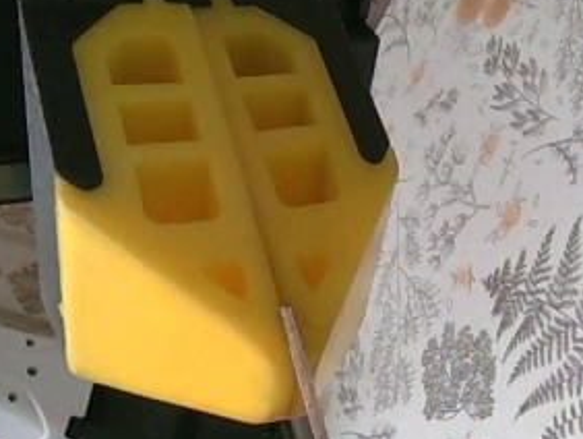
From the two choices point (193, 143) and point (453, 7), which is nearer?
point (193, 143)

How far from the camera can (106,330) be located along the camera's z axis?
11.2 centimetres

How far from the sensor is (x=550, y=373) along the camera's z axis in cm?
34.1

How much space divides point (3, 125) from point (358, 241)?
8.1 cm

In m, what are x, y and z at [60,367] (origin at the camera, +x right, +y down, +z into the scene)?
(-0.136, 0.087, 0.488)

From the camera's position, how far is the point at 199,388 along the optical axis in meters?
0.109

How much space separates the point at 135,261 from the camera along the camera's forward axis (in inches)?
4.08

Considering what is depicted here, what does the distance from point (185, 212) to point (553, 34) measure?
1.208 feet

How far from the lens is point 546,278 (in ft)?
1.201

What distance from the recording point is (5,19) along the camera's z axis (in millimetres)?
143

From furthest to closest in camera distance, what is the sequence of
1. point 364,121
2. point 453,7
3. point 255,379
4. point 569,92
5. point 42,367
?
point 453,7 > point 42,367 > point 569,92 > point 364,121 > point 255,379

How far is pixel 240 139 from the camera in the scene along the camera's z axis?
118 mm

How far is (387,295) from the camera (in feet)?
1.648

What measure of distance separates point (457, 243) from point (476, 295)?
0.044 meters

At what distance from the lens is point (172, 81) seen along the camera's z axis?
0.408 ft

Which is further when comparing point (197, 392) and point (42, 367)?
point (42, 367)

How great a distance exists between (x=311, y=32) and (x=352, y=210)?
3.5 cm

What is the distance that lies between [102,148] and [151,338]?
0.087 feet

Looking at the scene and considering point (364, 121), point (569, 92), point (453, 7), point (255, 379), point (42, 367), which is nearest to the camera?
point (255, 379)

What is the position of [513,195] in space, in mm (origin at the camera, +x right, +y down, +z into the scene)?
(116, -12, 414)

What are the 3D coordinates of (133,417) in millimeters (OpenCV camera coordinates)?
(-96, 121, 502)

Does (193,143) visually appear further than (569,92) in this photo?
No
